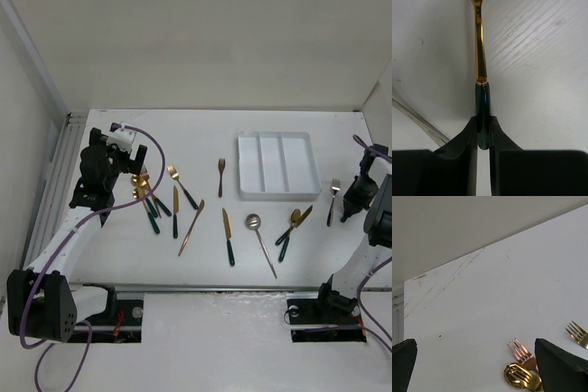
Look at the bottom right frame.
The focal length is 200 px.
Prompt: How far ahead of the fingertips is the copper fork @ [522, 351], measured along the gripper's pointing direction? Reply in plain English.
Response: Something like 4.0 inches.

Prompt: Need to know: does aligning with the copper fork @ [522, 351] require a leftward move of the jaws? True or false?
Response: False.

